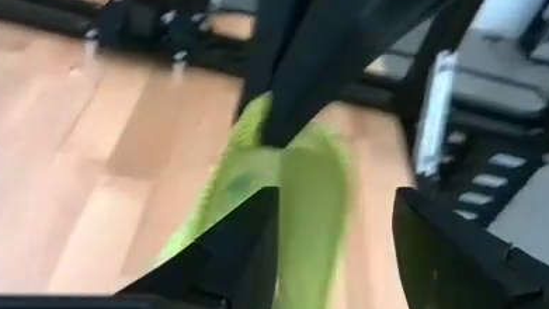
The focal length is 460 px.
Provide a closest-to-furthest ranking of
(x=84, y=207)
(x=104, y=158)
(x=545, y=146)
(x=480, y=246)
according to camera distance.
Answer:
(x=480, y=246), (x=84, y=207), (x=104, y=158), (x=545, y=146)

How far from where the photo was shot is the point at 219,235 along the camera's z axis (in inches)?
3.11

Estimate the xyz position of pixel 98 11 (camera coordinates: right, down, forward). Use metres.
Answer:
(-0.230, -0.188, 0.600)

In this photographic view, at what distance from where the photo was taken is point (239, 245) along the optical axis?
0.246ft

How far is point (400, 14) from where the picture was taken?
10.7 cm

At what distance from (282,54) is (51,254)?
32.7 cm

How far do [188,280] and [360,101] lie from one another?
57.8cm

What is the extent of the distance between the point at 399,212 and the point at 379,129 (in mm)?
512

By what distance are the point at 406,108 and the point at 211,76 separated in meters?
0.266

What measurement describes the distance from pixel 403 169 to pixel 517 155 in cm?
21.5

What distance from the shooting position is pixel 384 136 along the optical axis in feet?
1.929

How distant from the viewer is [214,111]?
544mm

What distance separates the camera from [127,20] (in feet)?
1.844

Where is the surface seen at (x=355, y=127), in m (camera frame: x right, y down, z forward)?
(0.107, -0.036, 0.587)

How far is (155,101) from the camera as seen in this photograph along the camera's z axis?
0.529 metres

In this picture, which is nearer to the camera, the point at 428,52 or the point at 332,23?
the point at 332,23

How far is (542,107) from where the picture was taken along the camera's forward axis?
2.108ft

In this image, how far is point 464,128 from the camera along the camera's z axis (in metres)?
0.624

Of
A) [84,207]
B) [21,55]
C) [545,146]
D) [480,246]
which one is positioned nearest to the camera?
[480,246]

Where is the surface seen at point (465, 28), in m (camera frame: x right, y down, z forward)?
(0.229, -0.150, 0.525)

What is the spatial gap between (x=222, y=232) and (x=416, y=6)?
72 millimetres

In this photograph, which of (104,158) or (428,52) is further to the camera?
(428,52)

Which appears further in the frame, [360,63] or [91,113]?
[91,113]
